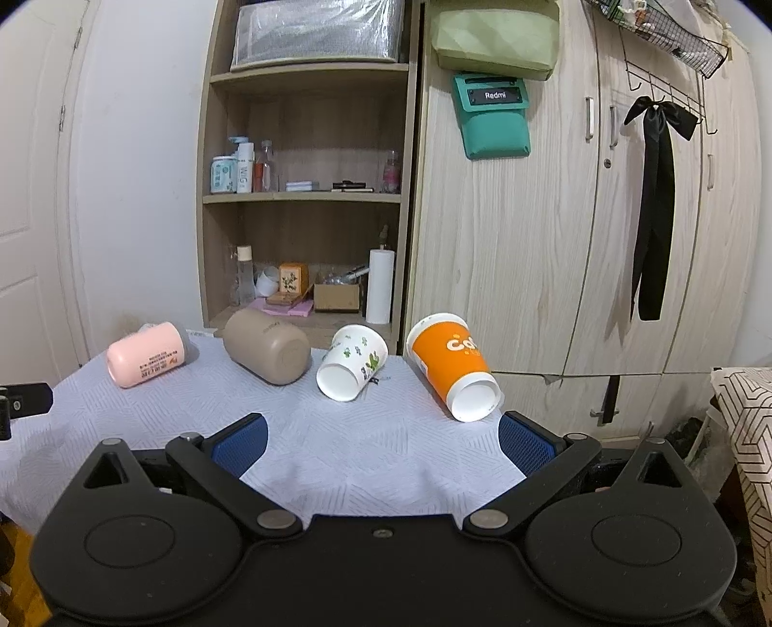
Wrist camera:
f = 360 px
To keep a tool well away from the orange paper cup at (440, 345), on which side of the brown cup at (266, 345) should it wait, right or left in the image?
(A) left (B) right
A
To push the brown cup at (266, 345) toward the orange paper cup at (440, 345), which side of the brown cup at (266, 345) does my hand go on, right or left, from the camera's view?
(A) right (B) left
B
